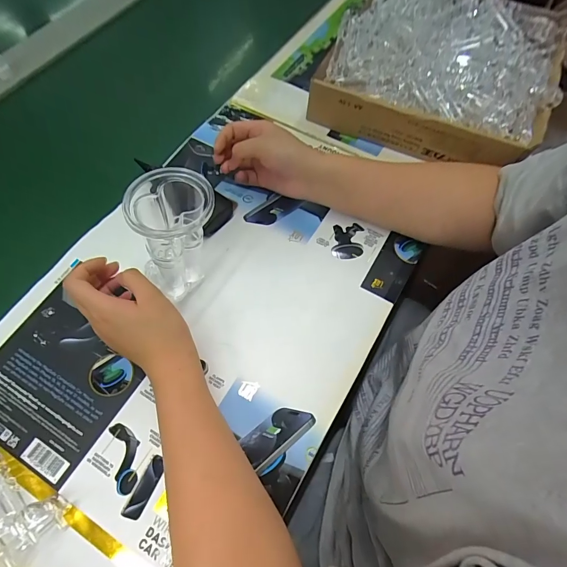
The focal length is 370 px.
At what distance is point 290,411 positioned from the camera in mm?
339

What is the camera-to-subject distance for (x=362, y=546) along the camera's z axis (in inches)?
14.54

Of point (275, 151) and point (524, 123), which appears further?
point (524, 123)

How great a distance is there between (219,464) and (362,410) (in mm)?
239

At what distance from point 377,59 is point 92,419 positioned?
541 millimetres

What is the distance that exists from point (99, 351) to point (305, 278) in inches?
9.11

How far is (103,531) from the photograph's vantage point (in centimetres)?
27.4

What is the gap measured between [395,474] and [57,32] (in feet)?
3.66

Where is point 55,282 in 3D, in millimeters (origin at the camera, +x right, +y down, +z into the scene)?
(-249, 1, 380)

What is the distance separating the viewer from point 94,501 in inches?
11.18

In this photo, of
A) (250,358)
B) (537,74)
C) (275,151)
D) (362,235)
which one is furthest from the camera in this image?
(537,74)

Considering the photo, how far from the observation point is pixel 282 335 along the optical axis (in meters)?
0.38

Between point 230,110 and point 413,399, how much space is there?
475 mm

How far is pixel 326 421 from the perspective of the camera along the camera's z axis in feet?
1.10

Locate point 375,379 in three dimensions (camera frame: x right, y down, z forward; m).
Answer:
(0.113, 0.121, 0.458)

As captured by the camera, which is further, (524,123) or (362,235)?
(524,123)

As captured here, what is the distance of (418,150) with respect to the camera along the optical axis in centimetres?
50.1

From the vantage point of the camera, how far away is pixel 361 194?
0.44 meters

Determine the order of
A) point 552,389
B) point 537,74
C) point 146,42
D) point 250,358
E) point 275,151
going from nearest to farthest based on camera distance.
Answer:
point 552,389 → point 250,358 → point 275,151 → point 537,74 → point 146,42

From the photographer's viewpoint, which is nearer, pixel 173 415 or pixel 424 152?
pixel 173 415

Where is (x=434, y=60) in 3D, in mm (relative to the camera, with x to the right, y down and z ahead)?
(183, -272, 495)

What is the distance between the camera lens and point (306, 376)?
14.09 inches

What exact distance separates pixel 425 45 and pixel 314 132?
165 millimetres
